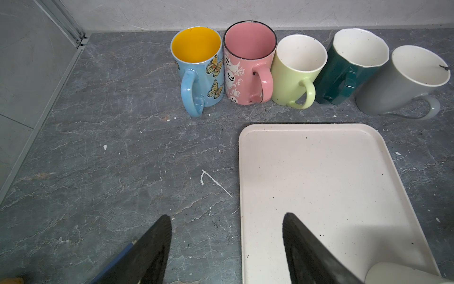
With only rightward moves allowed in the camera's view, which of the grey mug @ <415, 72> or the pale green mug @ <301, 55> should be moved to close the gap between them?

The pale green mug

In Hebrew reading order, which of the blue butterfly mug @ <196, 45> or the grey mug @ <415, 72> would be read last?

The blue butterfly mug

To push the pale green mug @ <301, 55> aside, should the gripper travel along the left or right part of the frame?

Right

